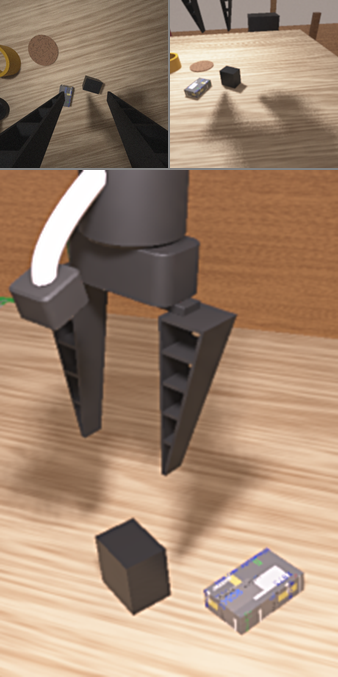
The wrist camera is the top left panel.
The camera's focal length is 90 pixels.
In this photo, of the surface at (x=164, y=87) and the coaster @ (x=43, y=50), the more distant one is the surface at (x=164, y=87).
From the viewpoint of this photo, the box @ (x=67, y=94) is 0.293m away.
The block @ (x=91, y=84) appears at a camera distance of 0.256m.
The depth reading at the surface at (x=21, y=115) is 0.326m.
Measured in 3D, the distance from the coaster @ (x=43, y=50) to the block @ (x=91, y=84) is 0.190m.
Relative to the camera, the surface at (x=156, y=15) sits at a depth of 0.266m.
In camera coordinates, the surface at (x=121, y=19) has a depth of 0.264m.
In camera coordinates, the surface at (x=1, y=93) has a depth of 0.301m.
